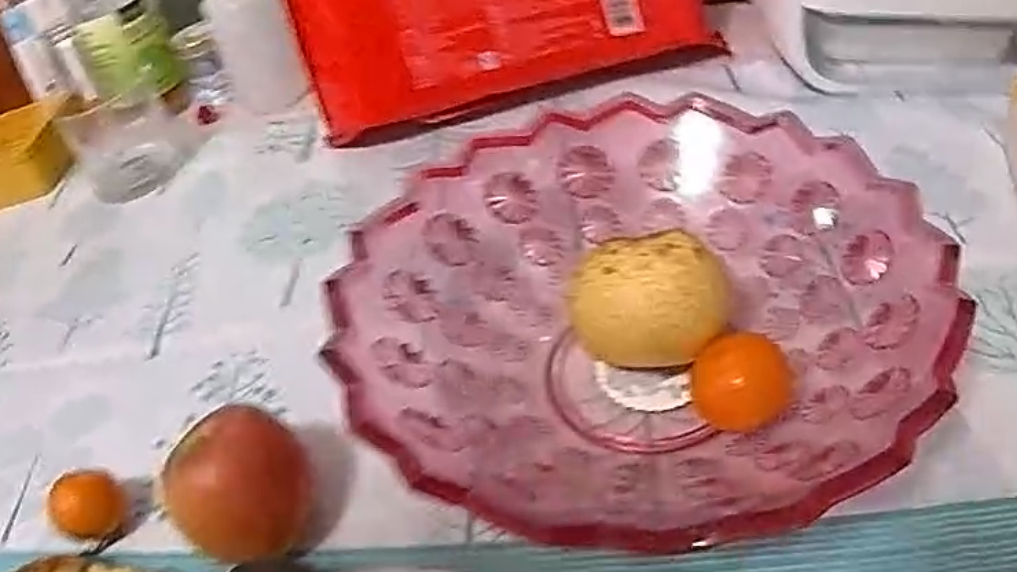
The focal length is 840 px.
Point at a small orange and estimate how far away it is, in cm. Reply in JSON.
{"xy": [744, 378], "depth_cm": 33.2}
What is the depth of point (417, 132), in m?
0.574
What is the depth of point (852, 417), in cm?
30.9
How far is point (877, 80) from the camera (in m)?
0.510
